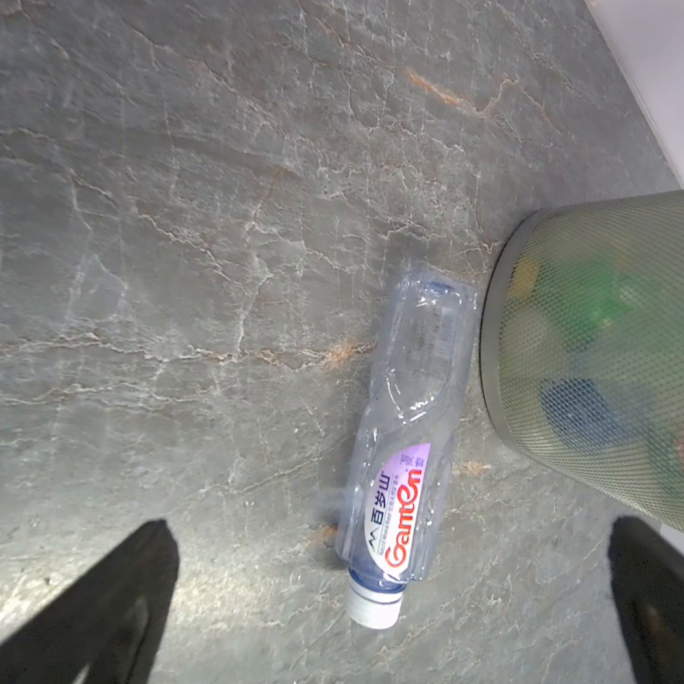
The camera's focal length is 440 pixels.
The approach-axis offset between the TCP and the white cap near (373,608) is 79 mm.
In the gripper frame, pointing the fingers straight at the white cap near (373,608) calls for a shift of 4 mm to the left and 155 mm down.
